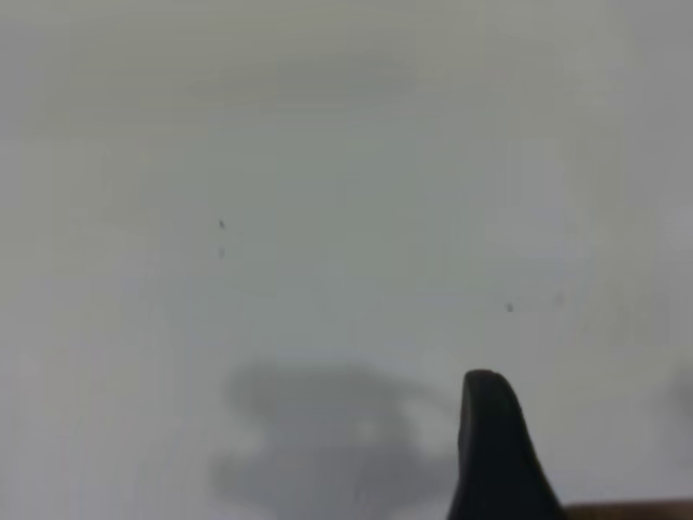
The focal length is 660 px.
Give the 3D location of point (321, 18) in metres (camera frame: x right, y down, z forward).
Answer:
(-0.024, -0.186, 0.498)

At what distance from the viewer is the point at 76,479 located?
0.441m

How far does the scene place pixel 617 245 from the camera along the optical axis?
1.544 feet

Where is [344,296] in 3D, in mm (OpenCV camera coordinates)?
(-6, 20, 463)

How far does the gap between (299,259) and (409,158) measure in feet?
0.356

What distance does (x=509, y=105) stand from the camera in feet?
1.597

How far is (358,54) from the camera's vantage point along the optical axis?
493mm

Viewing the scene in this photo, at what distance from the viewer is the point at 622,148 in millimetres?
482

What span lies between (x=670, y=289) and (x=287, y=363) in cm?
27.1

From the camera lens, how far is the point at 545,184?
0.477m

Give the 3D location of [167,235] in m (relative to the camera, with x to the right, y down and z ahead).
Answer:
(-0.132, -0.023, 0.470)

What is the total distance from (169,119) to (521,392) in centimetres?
31.5

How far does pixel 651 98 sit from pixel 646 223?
94 millimetres

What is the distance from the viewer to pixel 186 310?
18.14 inches

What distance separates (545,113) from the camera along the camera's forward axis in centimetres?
48.6

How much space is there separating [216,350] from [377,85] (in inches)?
8.83

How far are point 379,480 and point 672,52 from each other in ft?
1.231

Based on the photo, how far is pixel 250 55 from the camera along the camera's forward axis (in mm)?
493
